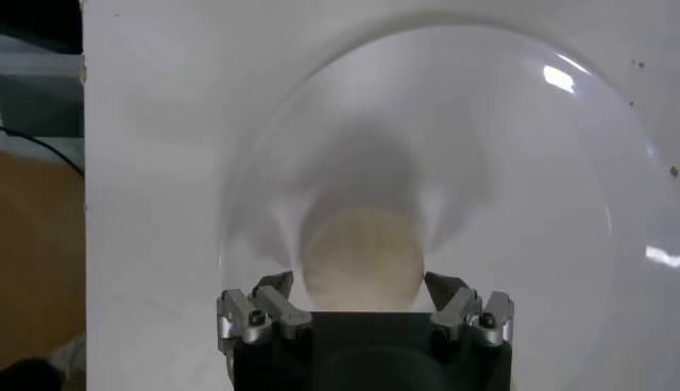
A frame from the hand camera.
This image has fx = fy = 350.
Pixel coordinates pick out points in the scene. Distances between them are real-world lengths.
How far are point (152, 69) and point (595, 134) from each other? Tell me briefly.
Straight-line distance, point (152, 69) to point (595, 134): 30.9 cm.

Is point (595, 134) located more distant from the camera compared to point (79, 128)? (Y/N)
N

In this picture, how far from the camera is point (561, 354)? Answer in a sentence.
The camera sees point (561, 354) at a depth of 25.9 cm.

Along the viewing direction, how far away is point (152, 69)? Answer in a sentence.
Looking through the camera, point (152, 69) is about 23.5 cm away.

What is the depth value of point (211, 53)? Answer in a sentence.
From the viewpoint of this photo, point (211, 53) is 23.8 cm away.

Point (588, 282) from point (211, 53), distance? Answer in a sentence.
Between point (588, 282) and point (211, 53), the distance is 31.8 cm.

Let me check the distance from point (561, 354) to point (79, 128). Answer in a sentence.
In the real scene, point (561, 354) and point (79, 128) are separated by 91.2 cm, point to point.

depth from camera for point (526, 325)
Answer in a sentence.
Point (526, 325) has a depth from the camera of 25.8 cm.

